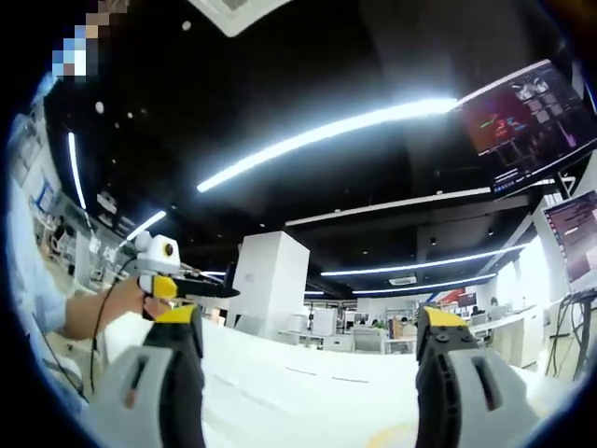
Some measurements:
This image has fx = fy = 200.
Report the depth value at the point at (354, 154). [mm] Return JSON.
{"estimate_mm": 2449}
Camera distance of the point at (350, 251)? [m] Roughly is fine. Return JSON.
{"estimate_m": 4.47}
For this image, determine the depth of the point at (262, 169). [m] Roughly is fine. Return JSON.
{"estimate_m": 2.81}
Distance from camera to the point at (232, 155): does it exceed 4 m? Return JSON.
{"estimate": false}
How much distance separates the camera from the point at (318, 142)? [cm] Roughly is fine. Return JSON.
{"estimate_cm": 236}
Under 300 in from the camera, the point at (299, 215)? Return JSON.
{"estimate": true}
